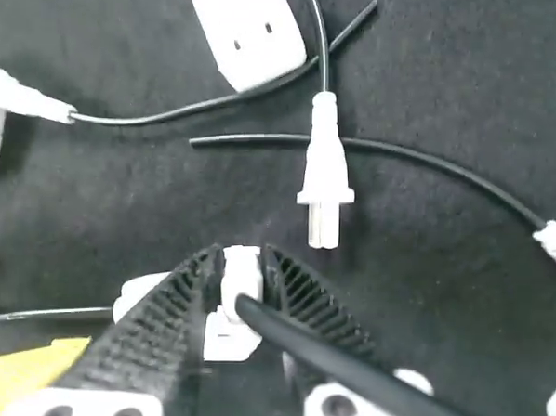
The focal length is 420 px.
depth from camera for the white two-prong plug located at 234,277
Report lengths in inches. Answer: 4.7 inches
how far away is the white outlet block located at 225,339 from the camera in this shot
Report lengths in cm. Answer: 14.4 centimetres
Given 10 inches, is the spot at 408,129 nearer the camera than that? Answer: yes
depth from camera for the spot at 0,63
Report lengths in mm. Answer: 187 millimetres
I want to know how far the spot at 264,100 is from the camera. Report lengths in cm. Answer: 16.0 centimetres
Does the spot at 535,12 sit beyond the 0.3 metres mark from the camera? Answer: no
